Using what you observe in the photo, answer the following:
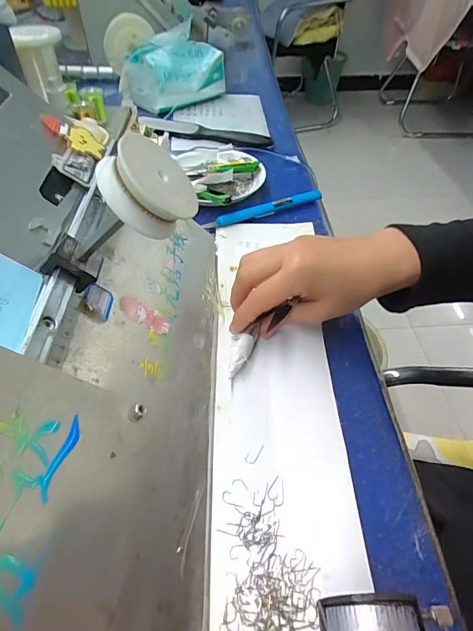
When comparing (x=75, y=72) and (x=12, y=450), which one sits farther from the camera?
(x=75, y=72)

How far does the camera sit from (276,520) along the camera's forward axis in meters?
0.249

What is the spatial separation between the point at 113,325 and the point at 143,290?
4.7 centimetres

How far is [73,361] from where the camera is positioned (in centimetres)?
22.4

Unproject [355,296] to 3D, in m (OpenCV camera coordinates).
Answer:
(0.094, -0.015, 0.308)

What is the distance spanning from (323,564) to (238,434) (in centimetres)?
9.5

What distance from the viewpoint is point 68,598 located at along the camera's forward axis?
131mm

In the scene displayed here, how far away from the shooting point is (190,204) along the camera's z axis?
206 millimetres

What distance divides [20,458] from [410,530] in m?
0.230

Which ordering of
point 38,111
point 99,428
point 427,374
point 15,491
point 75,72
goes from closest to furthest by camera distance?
1. point 15,491
2. point 99,428
3. point 38,111
4. point 427,374
5. point 75,72

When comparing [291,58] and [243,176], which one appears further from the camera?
[291,58]

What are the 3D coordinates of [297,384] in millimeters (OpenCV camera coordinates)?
(49, 56, 316)

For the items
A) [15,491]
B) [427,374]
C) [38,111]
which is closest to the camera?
[15,491]

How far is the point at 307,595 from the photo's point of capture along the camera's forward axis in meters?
0.224

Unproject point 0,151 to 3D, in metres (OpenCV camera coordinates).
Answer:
(-0.157, -0.109, 0.260)

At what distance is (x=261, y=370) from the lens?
323 millimetres

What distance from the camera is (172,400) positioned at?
0.263 meters

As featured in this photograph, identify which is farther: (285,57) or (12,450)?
(285,57)

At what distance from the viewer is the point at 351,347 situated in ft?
1.143

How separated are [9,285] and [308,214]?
13.74 inches

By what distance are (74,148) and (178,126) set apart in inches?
13.94

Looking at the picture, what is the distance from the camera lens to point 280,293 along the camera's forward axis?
302 millimetres

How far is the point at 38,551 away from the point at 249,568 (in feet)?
0.467
